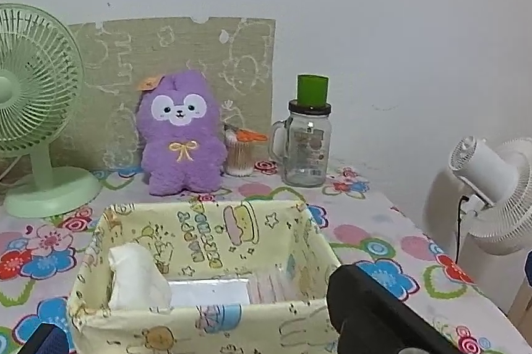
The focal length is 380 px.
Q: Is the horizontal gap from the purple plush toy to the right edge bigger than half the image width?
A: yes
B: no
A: A
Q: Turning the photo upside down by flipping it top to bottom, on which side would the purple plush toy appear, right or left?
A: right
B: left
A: B
